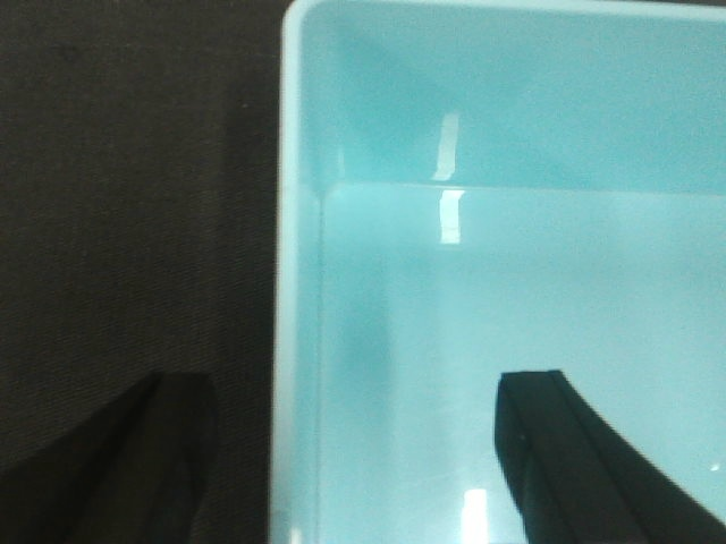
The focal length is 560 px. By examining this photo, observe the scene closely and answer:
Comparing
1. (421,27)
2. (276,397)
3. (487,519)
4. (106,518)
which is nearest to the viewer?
(106,518)

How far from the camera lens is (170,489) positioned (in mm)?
105

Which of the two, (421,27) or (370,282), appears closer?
(421,27)

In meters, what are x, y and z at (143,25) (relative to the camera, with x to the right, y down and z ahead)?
(-0.092, -0.101, 0.255)

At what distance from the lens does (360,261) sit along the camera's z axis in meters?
0.233

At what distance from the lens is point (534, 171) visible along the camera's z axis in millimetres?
236

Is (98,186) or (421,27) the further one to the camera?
(98,186)

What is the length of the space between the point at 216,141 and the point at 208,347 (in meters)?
0.088

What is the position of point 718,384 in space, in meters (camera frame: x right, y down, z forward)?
(0.152, 0.056, 0.230)

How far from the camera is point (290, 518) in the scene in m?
0.147

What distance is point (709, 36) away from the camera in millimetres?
172

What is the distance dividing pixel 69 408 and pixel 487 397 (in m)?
0.155

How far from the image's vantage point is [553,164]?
0.758ft

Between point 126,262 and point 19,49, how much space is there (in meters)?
0.109

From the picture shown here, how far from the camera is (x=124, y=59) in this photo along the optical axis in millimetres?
249

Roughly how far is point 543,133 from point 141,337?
0.171 meters

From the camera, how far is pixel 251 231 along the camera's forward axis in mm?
229

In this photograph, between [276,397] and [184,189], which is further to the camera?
[184,189]

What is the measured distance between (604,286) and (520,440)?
16.4cm

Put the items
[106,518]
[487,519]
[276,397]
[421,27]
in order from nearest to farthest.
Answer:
[106,518], [276,397], [421,27], [487,519]

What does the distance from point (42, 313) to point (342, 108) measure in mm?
137

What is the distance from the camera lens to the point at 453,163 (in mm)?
230

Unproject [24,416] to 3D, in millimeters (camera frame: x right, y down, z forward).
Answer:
(-116, 61, 203)
